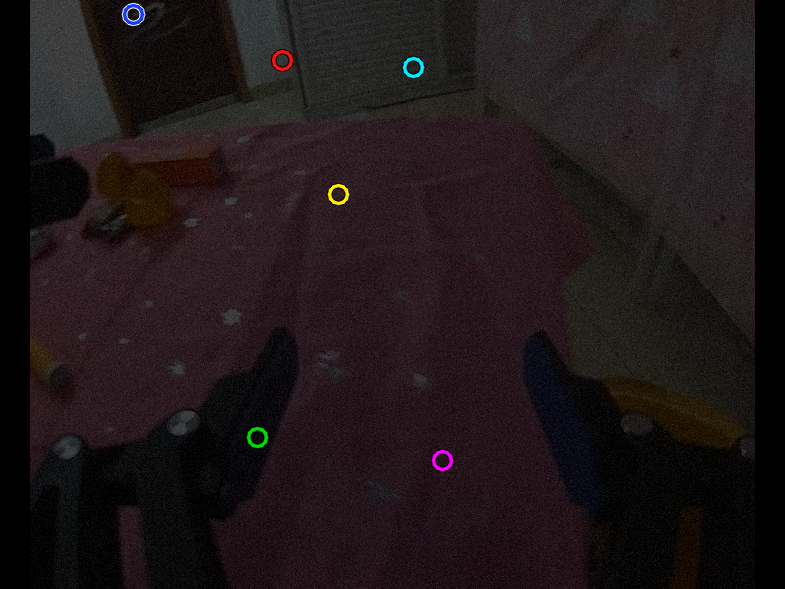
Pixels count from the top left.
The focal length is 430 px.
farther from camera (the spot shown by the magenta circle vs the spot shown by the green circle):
The spot shown by the magenta circle
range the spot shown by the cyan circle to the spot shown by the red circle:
874 mm
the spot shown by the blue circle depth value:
1769 mm
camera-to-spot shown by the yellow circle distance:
279 mm
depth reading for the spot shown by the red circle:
2266 mm
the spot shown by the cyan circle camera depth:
1975 mm
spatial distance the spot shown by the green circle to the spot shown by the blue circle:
2789 mm
